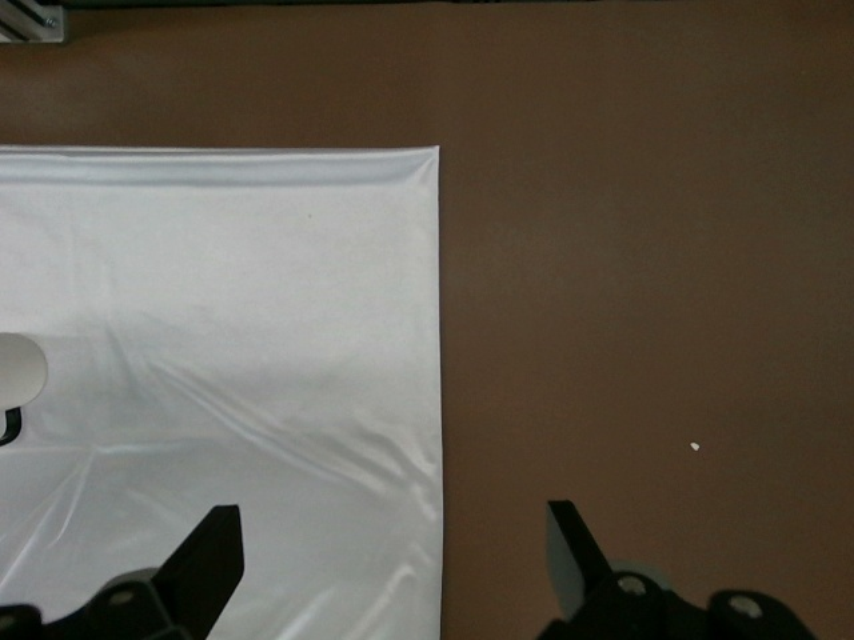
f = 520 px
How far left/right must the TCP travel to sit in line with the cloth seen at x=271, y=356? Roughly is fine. 154 mm left
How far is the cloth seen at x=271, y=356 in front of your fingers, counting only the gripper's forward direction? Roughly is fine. ~384 mm
